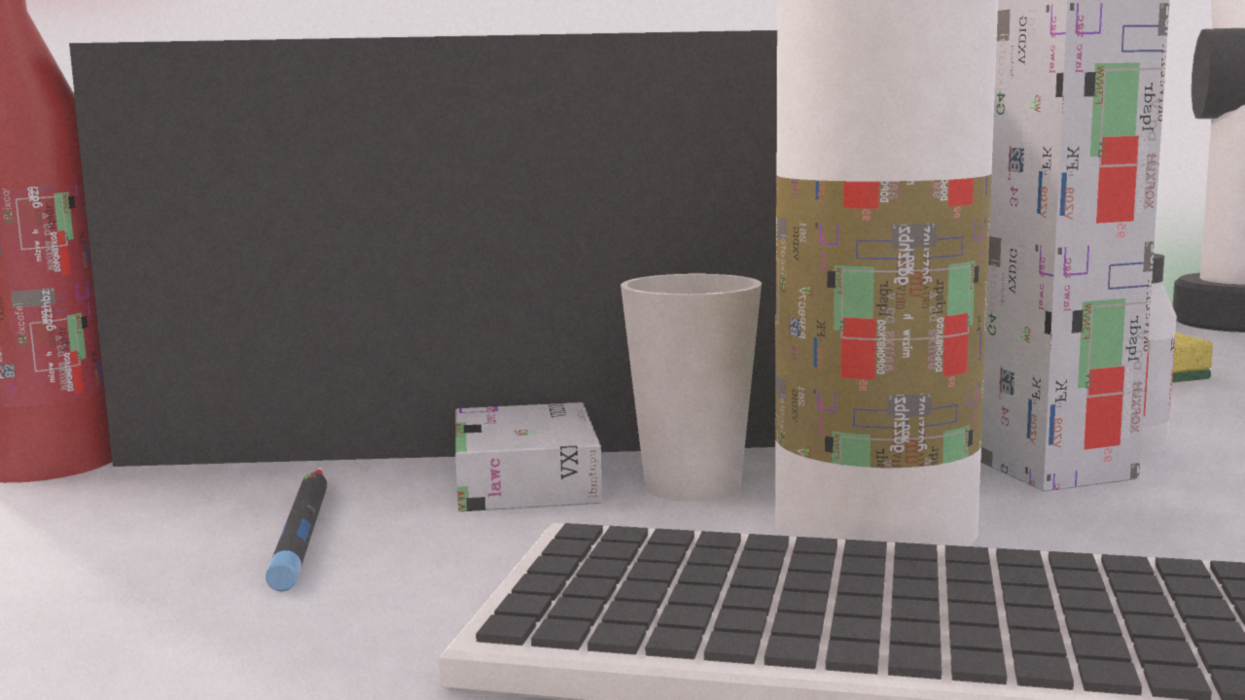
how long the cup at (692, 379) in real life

about 0.11 m

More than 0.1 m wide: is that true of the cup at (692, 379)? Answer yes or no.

no

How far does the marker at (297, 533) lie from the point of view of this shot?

about 0.53 m

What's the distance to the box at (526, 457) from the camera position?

about 0.59 m

